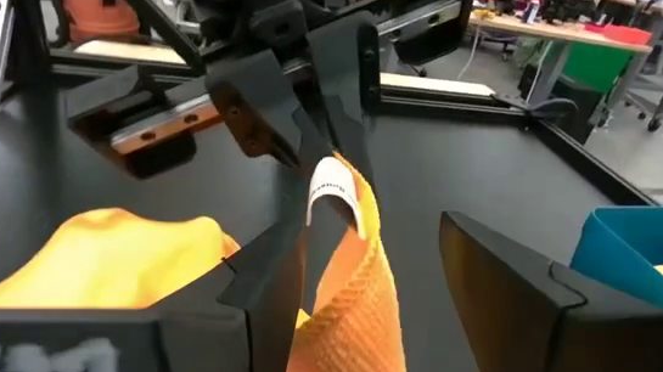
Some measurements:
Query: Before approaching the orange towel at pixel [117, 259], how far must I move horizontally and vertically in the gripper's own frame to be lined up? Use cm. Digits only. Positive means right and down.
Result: [-15.6, 9.9]
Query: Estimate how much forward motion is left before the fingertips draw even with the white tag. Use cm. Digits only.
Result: 3.1
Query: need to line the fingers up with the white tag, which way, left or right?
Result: left
